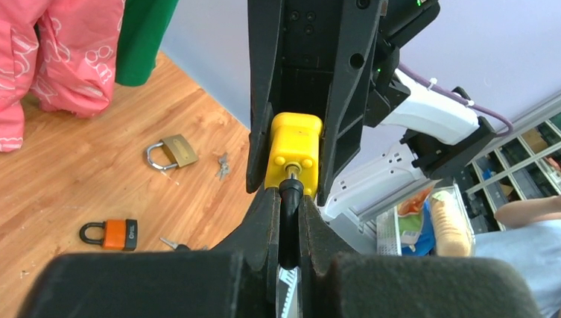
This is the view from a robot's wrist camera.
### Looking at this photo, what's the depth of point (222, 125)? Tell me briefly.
Roughly 31.1in from the viewpoint.

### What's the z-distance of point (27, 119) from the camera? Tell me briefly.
Around 19.3in.

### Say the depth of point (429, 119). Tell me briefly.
It's about 16.1in away.

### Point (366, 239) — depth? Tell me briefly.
Around 36.7in.

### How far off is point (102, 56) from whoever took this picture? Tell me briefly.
17.6in or so.

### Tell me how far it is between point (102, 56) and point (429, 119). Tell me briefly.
Approximately 17.6in.

